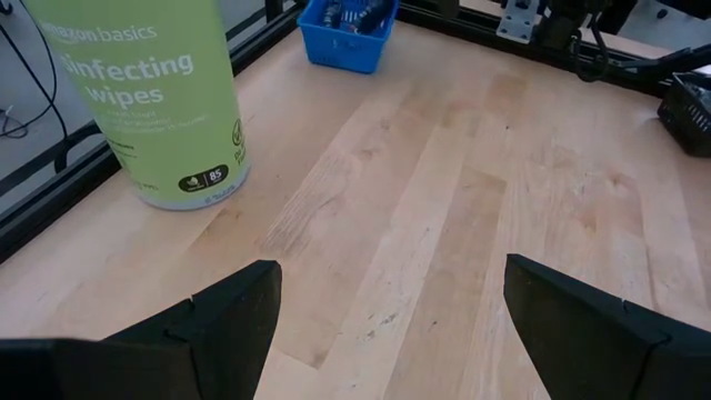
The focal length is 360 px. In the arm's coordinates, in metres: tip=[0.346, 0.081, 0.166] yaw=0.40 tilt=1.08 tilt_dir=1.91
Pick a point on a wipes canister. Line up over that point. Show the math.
Wipes canister: at (146, 100)
Going straight down, the gripper lands: below the picture
Error right in the picture ≈ -0.143 m
Error up in the picture ≈ 0.142 m
Picture right, in the arm's axes = (cos(yaw), sin(yaw)) = (cos(0.40), sin(0.40)) = (0.921, 0.389)
Picture up, in the arm's axes = (-sin(yaw), cos(yaw)) = (-0.389, 0.921)
Move = error right × picture right + error up × picture up = -0.143 × (0.921, 0.389) + 0.142 × (-0.389, 0.921) = (-0.187, 0.075) m
Goal = tip + move = (0.346, 0.081) + (-0.187, 0.075) = (0.159, 0.156) m
Distance to move = √((-0.187)² + 0.075²) = 0.201 m
Already lined up (within 0.02 m)? 0.201 ≥ 0.02, so no
